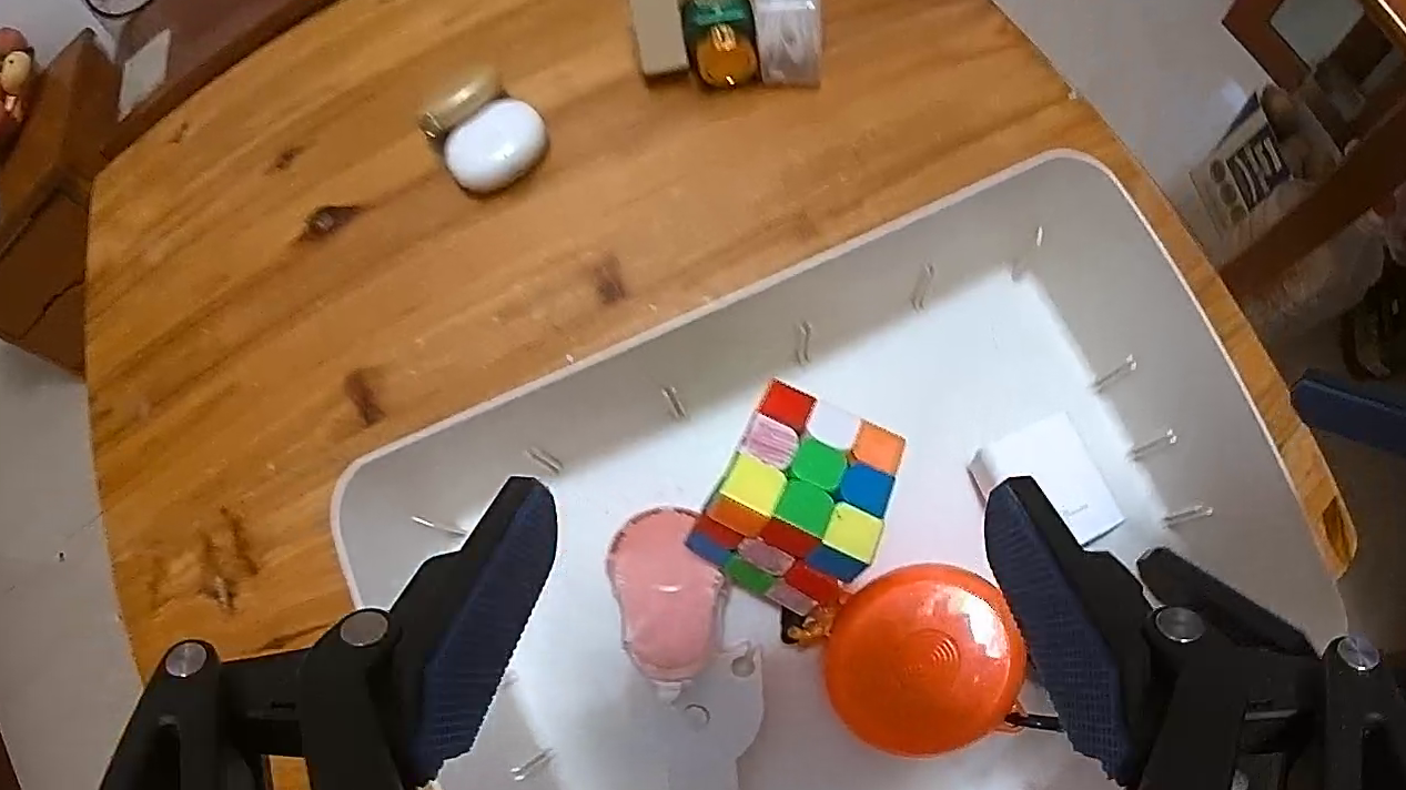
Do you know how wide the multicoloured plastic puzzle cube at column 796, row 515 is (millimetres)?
My estimate is 54 mm.
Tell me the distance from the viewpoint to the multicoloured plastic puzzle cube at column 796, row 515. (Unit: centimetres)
20.4 cm from the camera.
